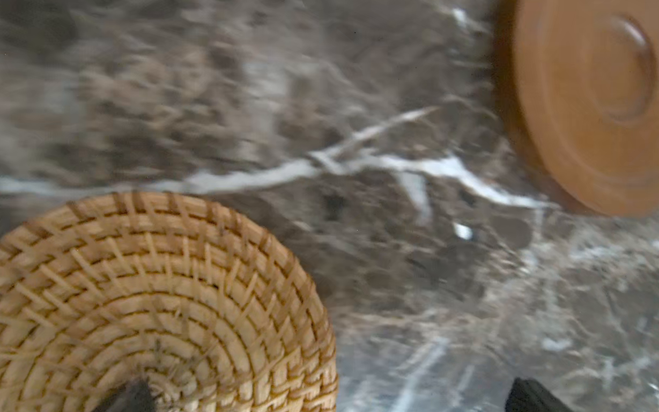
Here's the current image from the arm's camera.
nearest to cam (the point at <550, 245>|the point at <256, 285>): The point at <256, 285>
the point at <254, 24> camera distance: 10.9 centimeters
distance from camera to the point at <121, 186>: 10.0 centimeters
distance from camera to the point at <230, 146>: 10.8 centimeters
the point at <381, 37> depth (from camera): 12.1 centimeters
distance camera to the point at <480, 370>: 13.3 centimeters
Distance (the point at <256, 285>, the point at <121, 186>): 4.5 centimeters
